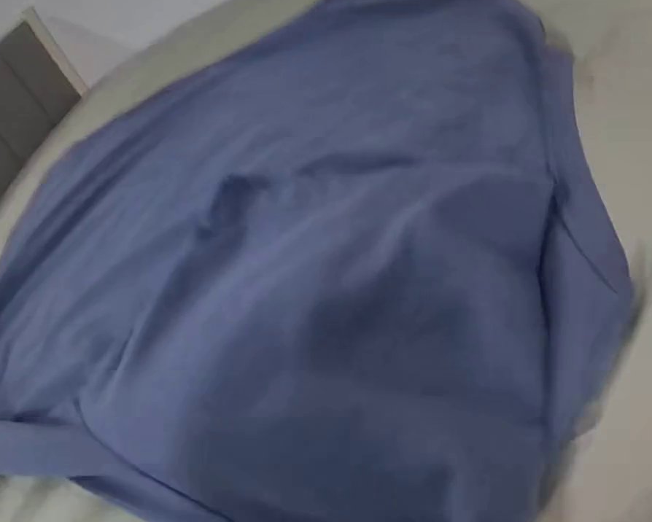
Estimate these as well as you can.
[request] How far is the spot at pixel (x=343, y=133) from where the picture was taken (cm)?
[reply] Around 24.1cm
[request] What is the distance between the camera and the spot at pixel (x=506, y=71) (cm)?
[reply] Around 23.4cm
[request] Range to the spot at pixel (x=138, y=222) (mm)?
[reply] Around 285mm
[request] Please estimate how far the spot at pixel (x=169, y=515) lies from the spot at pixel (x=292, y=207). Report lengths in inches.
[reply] Around 6.0in
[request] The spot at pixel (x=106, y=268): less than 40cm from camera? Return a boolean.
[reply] True
